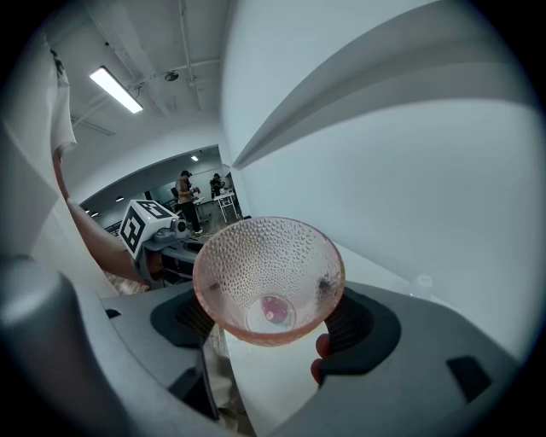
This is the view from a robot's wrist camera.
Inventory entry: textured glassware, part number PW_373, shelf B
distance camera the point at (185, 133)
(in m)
2.54m
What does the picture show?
A gripper holds a pink, translucent, textured bowl-shaped cup in a white room, seen through a wide-angle camera.
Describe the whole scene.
In a fisheye view, a gripper with dark fingertips holds a pink, dimpled cup above a white surface beside a white wall. To the left are a person's arm and a white block with black square markers. People stand in the background, and a bright ceiling light shines overhead.
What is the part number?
PW_373
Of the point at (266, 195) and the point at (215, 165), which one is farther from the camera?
the point at (215, 165)
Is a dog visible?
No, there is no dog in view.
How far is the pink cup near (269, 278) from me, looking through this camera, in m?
0.11m
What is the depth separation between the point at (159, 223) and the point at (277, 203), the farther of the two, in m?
1.22m
